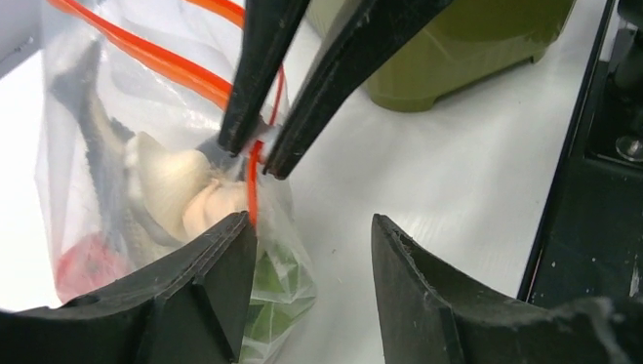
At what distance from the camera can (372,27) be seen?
0.109 meters

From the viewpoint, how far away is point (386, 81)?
40.6 centimetres

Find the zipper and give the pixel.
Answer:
(159, 60)

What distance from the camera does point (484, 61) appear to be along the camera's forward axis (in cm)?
40.9

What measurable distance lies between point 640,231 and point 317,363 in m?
0.275

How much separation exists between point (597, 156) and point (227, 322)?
0.386m

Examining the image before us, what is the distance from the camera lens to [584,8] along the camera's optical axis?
0.508 meters

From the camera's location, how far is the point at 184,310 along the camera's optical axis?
81mm

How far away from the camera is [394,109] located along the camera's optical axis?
0.445 m

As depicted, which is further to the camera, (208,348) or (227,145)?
(227,145)

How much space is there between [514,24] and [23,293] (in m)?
0.509

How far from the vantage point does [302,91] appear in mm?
126

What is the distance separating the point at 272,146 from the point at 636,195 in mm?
353

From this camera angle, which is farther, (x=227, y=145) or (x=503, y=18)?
(x=503, y=18)

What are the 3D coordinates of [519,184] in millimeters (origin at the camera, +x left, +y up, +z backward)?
(-178, -2, -377)

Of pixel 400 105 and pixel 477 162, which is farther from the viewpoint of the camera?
pixel 400 105

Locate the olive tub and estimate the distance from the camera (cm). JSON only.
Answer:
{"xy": [453, 61], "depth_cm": 38.9}

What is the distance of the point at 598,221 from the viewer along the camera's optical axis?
0.344m

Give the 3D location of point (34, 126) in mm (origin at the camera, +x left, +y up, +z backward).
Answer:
(354, 69, -519)
